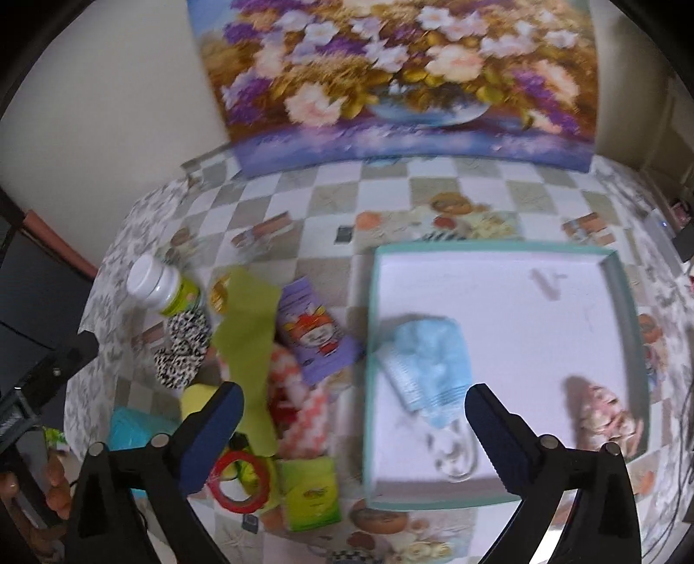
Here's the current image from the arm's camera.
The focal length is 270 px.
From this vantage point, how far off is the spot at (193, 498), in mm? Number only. 210
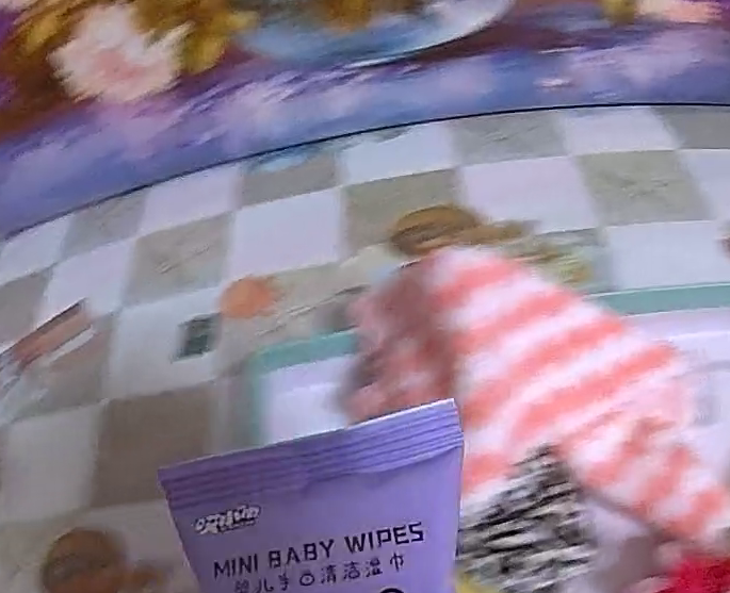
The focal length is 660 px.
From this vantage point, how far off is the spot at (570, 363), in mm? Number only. 225
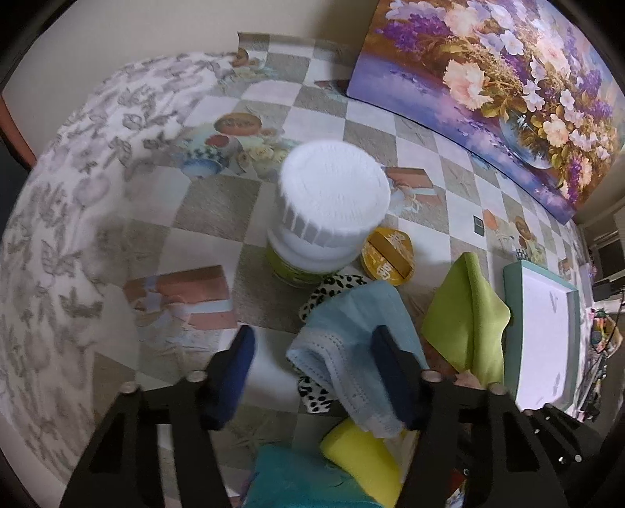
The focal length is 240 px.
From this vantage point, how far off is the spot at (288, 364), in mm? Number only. 167
